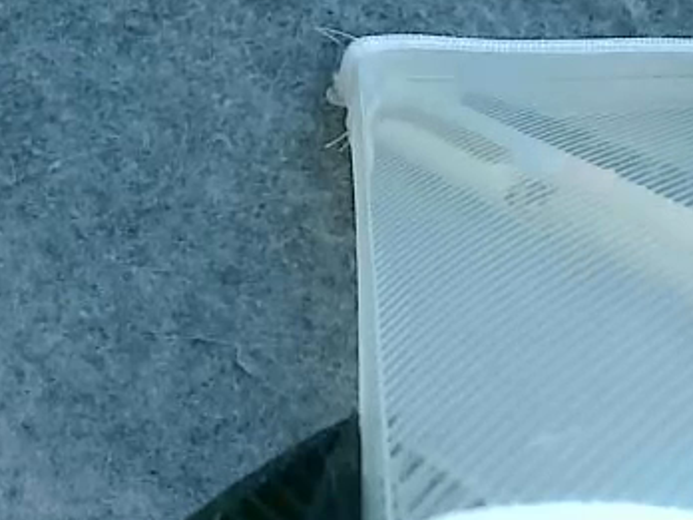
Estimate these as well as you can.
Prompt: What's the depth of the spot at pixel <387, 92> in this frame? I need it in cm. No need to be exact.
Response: approx. 25 cm

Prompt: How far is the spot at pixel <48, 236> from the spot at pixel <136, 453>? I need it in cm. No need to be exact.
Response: approx. 7 cm

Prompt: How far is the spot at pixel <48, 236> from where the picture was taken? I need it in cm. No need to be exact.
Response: approx. 27 cm

